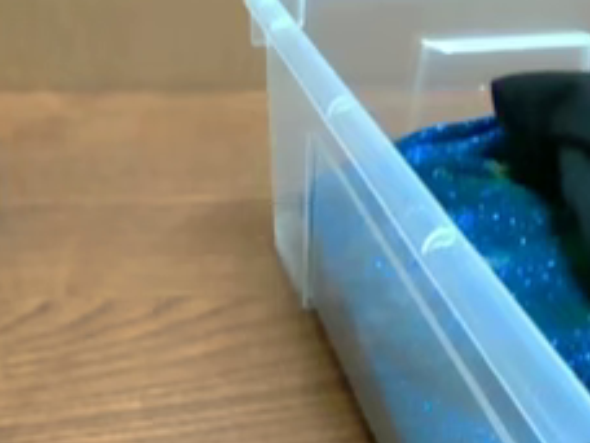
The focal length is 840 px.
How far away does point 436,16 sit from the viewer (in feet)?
1.407

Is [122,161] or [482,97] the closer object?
[482,97]

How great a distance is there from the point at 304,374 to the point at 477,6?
0.204 m

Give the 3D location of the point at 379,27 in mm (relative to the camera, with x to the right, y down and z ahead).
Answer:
(40, -96, 423)

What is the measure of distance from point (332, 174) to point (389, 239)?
0.177ft

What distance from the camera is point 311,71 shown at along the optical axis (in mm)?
305

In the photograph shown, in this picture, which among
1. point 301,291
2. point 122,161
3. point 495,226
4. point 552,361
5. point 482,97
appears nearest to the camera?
point 552,361

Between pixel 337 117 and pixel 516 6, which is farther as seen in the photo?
pixel 516 6

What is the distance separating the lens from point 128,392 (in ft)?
1.132

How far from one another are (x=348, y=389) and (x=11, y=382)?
0.459ft

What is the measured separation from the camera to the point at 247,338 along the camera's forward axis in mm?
381

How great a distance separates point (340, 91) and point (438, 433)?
0.363 feet

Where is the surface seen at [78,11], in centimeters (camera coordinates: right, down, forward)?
(-15.2, -14.8, 57.1)

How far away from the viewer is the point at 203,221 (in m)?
0.459

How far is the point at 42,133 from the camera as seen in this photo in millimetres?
539

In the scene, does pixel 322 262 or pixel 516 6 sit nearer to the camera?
pixel 322 262

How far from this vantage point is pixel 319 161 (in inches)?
12.81

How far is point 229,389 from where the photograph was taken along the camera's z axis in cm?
35.1

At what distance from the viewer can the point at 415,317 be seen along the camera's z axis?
0.258 meters

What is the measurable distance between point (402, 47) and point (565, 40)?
0.278 feet

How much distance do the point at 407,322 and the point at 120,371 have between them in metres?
0.142

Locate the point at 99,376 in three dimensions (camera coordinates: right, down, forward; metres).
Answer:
(-0.083, 0.066, 0.351)

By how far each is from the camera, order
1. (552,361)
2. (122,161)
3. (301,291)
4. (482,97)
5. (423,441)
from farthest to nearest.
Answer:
(122,161) → (482,97) → (301,291) → (423,441) → (552,361)
